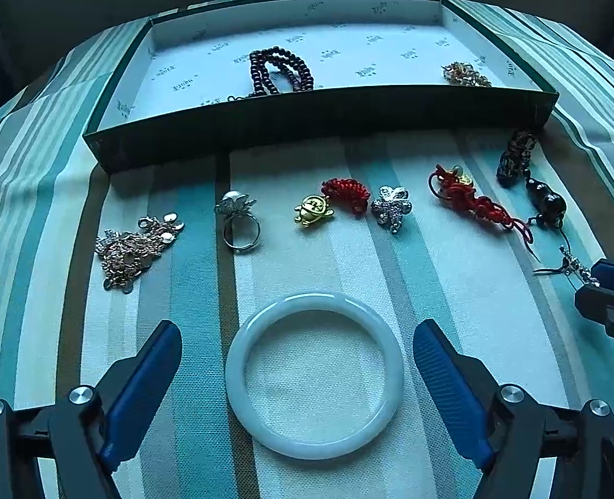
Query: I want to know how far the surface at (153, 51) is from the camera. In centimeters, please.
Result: Approximately 28.4 cm
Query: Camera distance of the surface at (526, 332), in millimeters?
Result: Approximately 134 mm
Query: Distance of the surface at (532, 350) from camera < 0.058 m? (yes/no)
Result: No
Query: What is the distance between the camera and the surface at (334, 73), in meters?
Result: Approximately 0.245 m
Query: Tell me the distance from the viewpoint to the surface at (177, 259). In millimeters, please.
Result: Approximately 161 mm
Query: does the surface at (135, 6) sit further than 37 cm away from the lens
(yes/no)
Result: Yes
